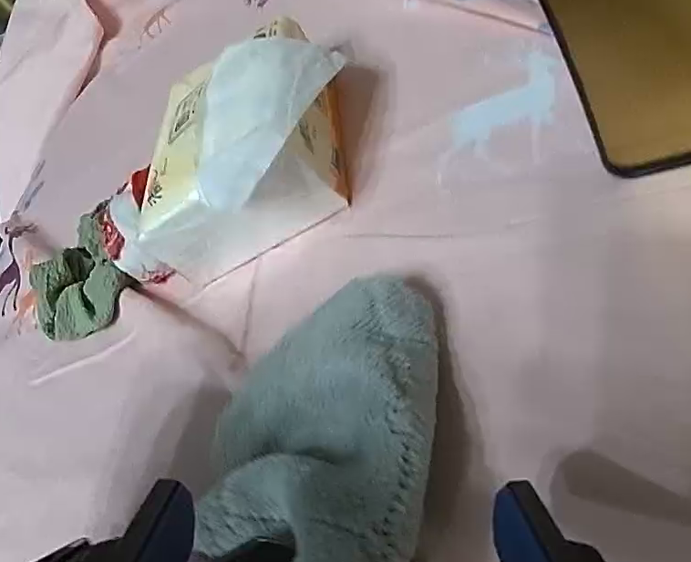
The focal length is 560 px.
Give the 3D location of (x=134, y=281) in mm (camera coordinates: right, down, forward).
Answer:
(-127, -2, 323)

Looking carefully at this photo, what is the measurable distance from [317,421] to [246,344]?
82 millimetres

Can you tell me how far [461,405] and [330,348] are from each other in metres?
0.05

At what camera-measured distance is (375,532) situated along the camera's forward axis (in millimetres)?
133

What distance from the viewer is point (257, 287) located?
0.845ft

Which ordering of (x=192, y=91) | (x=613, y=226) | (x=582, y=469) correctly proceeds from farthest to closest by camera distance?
(x=192, y=91)
(x=613, y=226)
(x=582, y=469)

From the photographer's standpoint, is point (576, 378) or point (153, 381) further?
point (153, 381)

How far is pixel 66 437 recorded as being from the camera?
29.6 cm

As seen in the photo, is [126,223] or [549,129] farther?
[126,223]

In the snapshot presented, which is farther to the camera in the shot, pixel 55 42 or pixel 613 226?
pixel 55 42

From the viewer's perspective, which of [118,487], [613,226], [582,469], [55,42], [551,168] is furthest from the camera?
[55,42]

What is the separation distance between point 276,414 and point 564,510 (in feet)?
0.32

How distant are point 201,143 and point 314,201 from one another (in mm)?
58

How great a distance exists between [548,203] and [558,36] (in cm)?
6.9

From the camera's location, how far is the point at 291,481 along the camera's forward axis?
0.15 m

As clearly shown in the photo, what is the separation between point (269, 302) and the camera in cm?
24.6

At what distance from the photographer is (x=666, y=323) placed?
14.7cm

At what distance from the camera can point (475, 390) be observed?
0.17m

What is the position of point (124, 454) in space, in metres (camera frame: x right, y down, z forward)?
(-0.112, 0.085, 0.257)

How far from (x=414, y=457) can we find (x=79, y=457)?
0.22 m

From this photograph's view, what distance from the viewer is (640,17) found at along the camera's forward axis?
0.13 meters

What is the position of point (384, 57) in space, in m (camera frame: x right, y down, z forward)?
(0.021, -0.125, 0.296)

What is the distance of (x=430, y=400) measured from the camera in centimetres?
16.1
